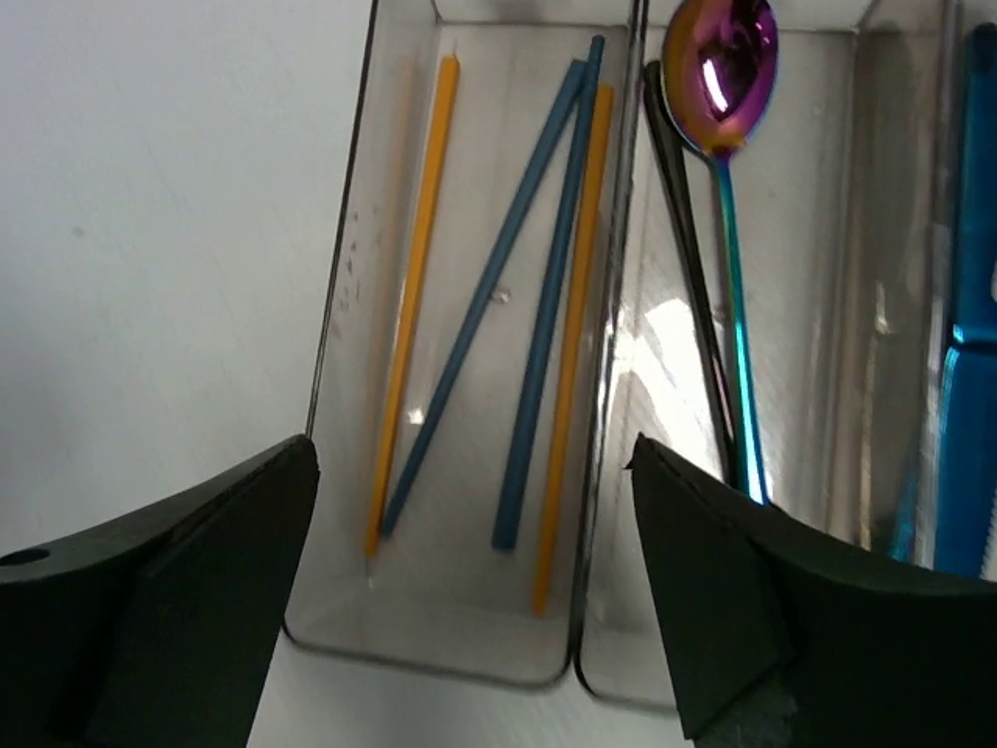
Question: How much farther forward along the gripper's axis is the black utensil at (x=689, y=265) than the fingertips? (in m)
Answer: 0.086 meters

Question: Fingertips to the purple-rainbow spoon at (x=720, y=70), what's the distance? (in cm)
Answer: 15.3 centimeters

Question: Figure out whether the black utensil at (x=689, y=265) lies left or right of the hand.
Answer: right

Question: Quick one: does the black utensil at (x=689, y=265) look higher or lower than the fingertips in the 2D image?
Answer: higher

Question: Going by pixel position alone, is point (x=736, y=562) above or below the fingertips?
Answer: below

